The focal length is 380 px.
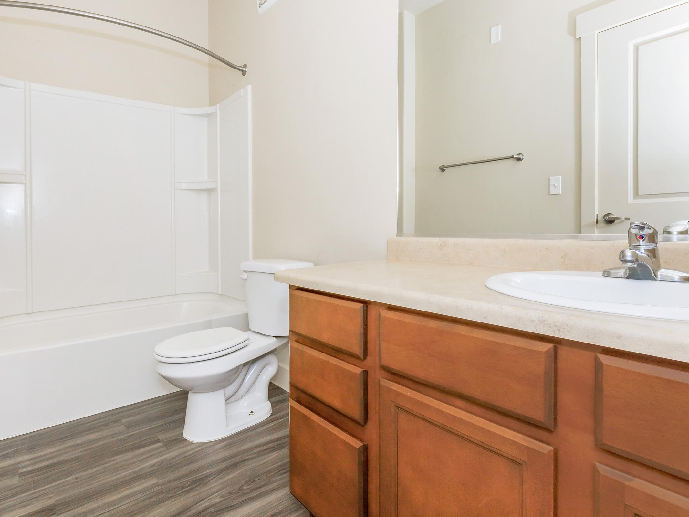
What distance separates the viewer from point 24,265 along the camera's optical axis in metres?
2.31

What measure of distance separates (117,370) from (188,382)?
0.68m

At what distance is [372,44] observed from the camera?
166 centimetres

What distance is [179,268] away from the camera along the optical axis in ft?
9.75

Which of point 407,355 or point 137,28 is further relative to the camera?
point 137,28

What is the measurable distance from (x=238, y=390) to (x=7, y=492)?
0.93 metres

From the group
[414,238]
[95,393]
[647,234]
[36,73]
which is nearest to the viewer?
[647,234]

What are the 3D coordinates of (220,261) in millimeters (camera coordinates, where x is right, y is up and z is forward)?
(-980, -22, 2947)

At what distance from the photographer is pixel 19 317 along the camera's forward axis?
2.27 meters

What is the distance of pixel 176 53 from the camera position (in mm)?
2993

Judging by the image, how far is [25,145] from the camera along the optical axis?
2.30m

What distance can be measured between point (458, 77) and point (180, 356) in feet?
5.07

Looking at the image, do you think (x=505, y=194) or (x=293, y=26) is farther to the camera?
(x=293, y=26)

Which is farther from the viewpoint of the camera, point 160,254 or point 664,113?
point 160,254

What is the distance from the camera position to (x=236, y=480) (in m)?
1.45

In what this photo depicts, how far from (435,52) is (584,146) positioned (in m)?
0.67

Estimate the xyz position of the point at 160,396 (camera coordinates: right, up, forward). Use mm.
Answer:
(-1069, -798, 2159)

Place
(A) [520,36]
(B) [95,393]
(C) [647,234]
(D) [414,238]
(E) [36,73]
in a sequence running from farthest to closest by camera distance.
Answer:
1. (E) [36,73]
2. (B) [95,393]
3. (D) [414,238]
4. (A) [520,36]
5. (C) [647,234]

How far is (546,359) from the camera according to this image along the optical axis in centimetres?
64

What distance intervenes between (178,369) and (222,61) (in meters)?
1.99

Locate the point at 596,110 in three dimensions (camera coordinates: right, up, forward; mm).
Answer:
(684, 405, 1065)

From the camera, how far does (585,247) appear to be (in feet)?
3.54

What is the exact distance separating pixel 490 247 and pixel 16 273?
272cm
